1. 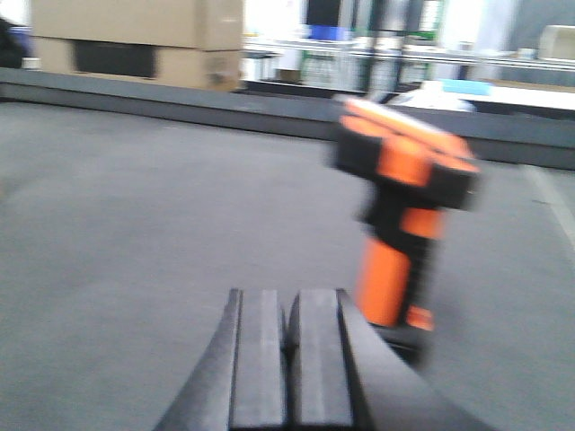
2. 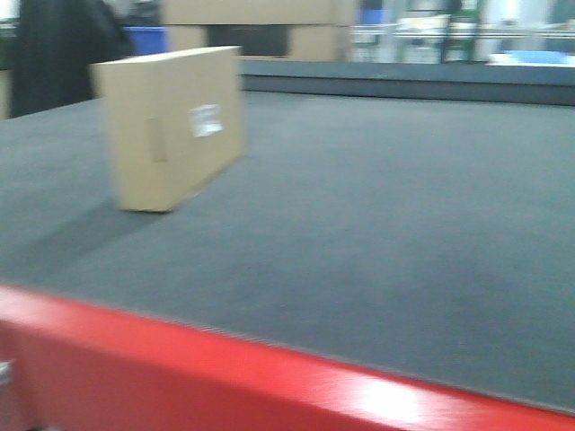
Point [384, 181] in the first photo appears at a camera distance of 27.6 cm.
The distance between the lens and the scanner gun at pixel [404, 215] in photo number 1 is 29.9 cm.
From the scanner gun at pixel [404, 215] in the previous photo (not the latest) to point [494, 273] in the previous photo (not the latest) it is 20.5 cm.
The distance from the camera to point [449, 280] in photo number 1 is 43.6 cm.
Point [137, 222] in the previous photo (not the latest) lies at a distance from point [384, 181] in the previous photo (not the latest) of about 34.5 cm.
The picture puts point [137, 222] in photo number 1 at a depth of 52.5 cm.
